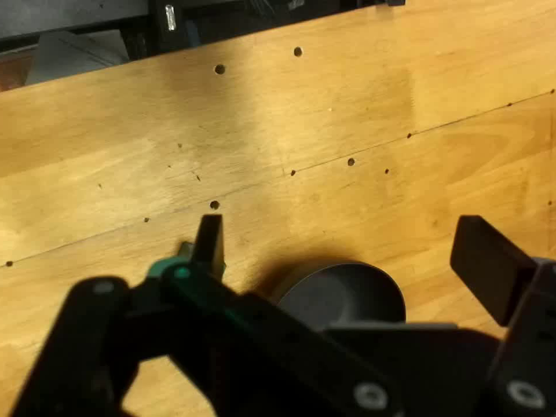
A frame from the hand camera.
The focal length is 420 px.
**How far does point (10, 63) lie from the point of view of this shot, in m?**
0.751 meters

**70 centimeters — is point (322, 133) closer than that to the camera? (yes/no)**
Yes

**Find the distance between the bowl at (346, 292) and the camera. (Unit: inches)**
20.9 inches

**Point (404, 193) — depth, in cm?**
53.5 centimeters

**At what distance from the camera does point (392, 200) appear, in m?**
0.531 meters

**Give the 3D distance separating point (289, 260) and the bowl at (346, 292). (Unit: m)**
0.092 meters

